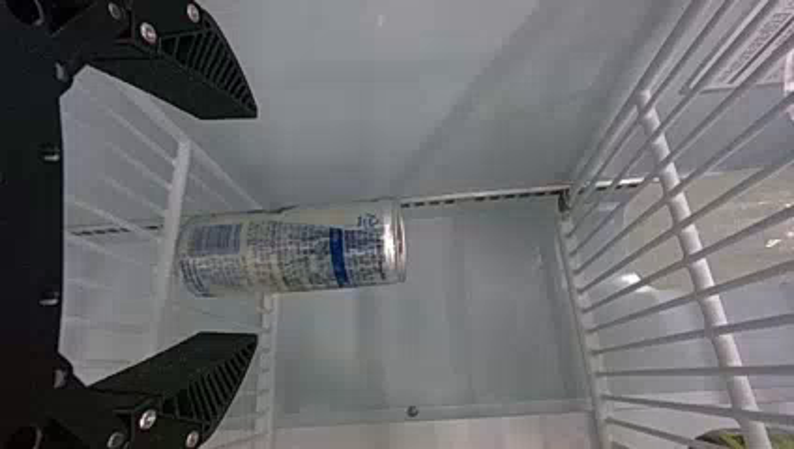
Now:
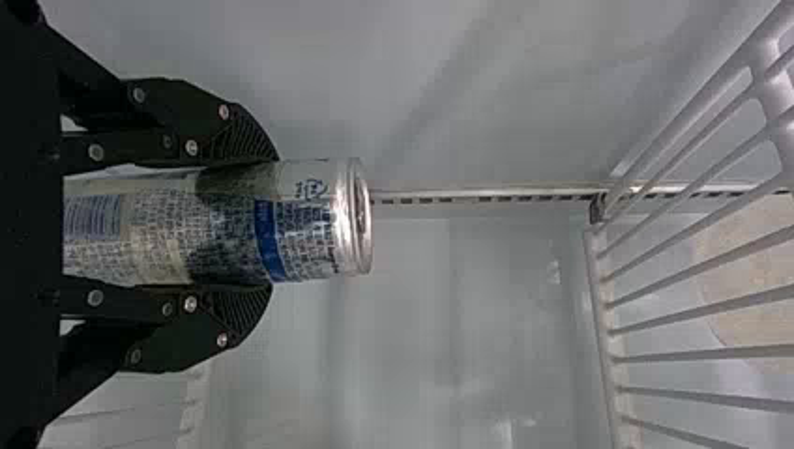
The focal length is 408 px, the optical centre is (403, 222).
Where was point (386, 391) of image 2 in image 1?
[413, 353]
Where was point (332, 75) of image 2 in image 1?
[376, 119]
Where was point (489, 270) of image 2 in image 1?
[486, 254]
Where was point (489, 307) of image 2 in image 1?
[488, 283]
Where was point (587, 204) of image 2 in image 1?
[556, 198]
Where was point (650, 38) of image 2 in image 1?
[580, 88]
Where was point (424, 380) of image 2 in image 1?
[442, 342]
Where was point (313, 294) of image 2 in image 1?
hidden
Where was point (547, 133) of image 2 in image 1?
[522, 148]
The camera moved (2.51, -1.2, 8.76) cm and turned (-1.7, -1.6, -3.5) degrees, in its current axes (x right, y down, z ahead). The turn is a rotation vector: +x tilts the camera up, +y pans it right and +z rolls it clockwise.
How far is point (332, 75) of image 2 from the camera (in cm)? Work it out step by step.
Match in image 1: (376, 119)
Lens distortion: small
Without the rotation = (376, 119) rotated by (1.7, 1.6, 3.5) degrees = (394, 105)
Disparity in x = 394 - 332 = 62 px
Pixels from centre = 394 - 403 = -9 px
Depth = (focal length * move right - pixels from centre * move ahead) / disparity = (408 * 2.51 - (-9) * 8.76) / 62 = (1024.08 - (-78.84)) / 62 = 1102.92 / 62 = 17.8 cm
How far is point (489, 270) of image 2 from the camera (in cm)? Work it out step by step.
Match in image 1: (486, 254)
Lens distortion: small
Without the rotation = (486, 254) rotated by (1.7, 1.6, 3.5) degrees = (496, 247)
Disparity in y = 247 - 270 = -23 px
Pixels from centre = 247 - 222 = 25 px
Depth = (focal length * move down - pixels from centre * move ahead) / disparity = (408 * (-1.2) - 25 * 8.76) / (-23) = (-489.6 - 219) / (-23) = -708.6 / (-23) = 30.8 cm
